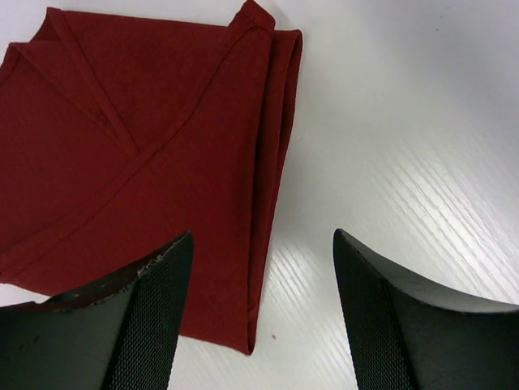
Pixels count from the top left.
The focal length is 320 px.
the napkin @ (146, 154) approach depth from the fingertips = 10 cm
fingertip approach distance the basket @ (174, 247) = not in frame
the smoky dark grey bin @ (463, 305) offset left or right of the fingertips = no smoky dark grey bin in view
